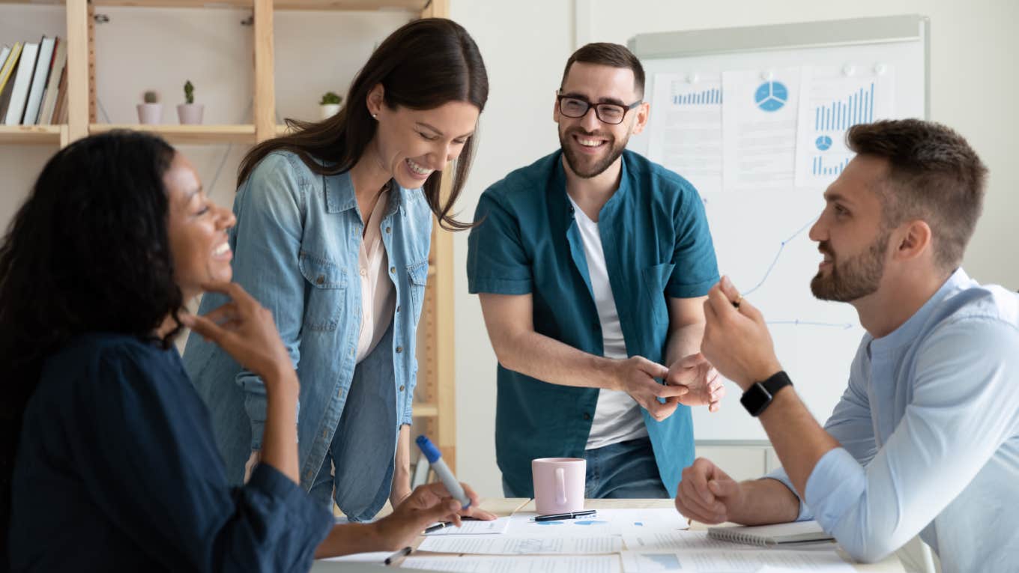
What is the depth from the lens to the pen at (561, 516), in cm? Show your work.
Edge pixels: (533, 519), (596, 512)
Real size parallel to the image plane ≈ 10.5 cm
Apparent size = √((596 - 533)² + (519 - 512)²) = 63 px
Focal length ≈ 990 px
Depth = focal length × real size / apparent size = 990 × 10.5 / 63 = 165.0 cm
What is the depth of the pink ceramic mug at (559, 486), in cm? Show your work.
Edge pixels: (558, 457), (558, 514)
Real size parallel to the image plane ≈ 9.6 cm
Apparent size = 514 - 457 = 57 px
Depth = focal length × real size / apparent size = 990 × 9.6 / 57 = 166.7 cm
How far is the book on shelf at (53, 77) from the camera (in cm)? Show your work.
Edge pixels: (63, 41), (43, 125)
Real size parallel to the image plane ≈ 29.0 cm
Apparent size = √((63 - 43)² + (125 - 41)²) = 86 px
Depth = focal length × real size / apparent size = 990 × 29.0 / 86 = 333.8 cm
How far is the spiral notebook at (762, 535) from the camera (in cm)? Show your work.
Edge pixels: (709, 538), (823, 531)
Real size parallel to the image plane ≈ 17.2 cm
Apparent size = √((823 - 709)² + (538 - 531)²) = 114 px
Depth = focal length × real size / apparent size = 990 × 17.2 / 114 = 149.4 cm
